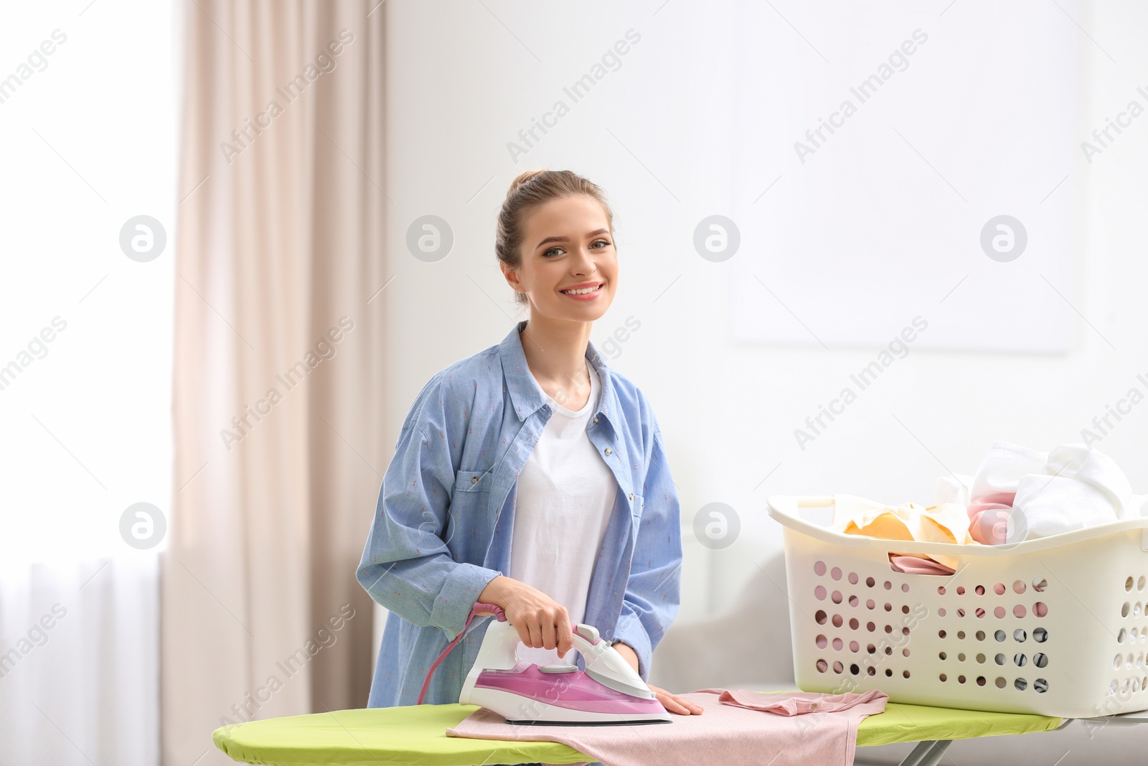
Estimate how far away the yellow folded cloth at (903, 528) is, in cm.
386.9
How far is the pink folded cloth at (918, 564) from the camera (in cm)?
382.5
